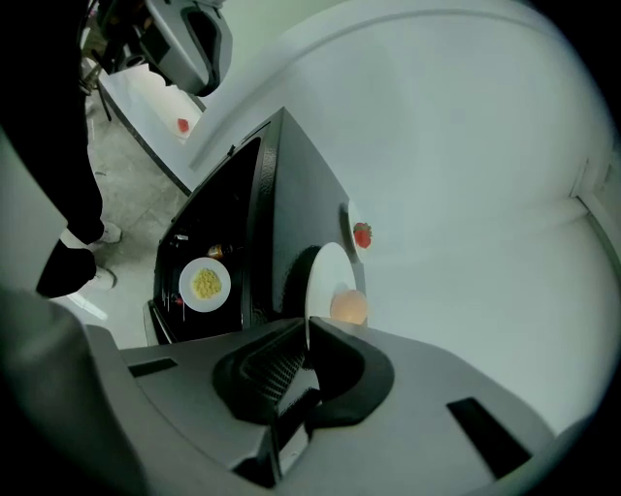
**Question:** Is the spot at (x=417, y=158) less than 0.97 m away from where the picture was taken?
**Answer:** Yep.

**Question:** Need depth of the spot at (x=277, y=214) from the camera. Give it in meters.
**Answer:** 0.112

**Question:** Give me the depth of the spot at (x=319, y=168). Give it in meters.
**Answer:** 0.217

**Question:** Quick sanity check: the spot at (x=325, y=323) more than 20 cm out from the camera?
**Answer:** Nope.

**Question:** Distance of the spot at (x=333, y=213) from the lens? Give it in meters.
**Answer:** 0.228

